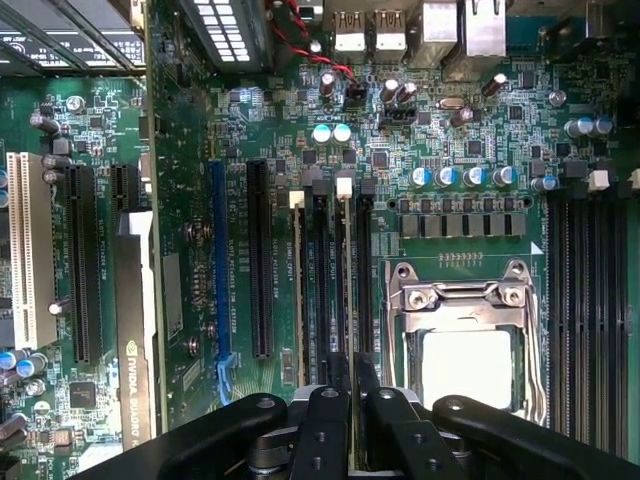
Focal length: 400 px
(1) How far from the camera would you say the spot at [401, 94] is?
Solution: 0.179 m.
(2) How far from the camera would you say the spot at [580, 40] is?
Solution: 0.169 m.
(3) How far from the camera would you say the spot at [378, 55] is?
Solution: 0.176 m.
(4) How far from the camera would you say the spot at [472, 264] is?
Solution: 0.189 m.
